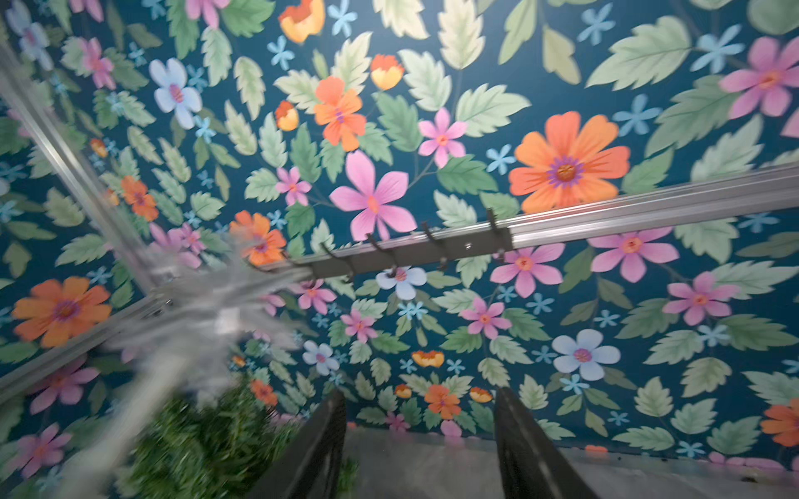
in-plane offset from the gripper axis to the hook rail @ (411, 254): left by 0.4cm and down by 9.7cm
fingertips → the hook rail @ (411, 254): 29.1cm
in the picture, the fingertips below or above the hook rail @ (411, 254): below
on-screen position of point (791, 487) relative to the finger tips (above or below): below
